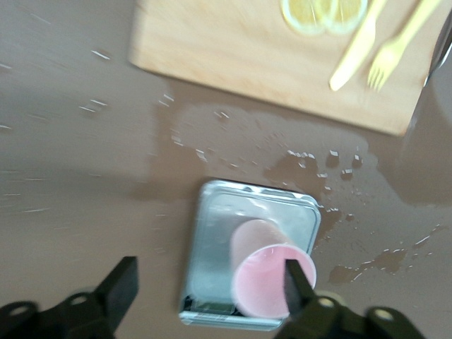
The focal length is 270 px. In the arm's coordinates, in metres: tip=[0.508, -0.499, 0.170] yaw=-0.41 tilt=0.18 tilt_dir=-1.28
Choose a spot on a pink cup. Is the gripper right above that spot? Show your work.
Pink cup: pixel (261, 248)
Going straight down, the gripper lands at: (203, 197)
Offset right in the picture ~ 0.046 m
Offset up in the picture ~ -0.018 m
Picture right, in the arm's axes = (cos(yaw), sin(yaw)) = (cos(-0.41), sin(-0.41)) = (0.917, -0.399)
Picture up, in the arm's axes = (-sin(yaw), cos(yaw)) = (0.399, 0.917)
Move = offset right * picture right + offset up * picture up = 0.046 * (0.917, -0.399) + (-0.018) * (0.399, 0.917) = (0.035, -0.035) m
Goal = tip + move = (0.508, -0.499) + (0.035, -0.035) = (0.543, -0.534) m
Length of the move = sqrt(0.035**2 + (-0.035)**2) = 0.049 m
Lined up (within 0.02 m)? 0.049 >= 0.02, so no
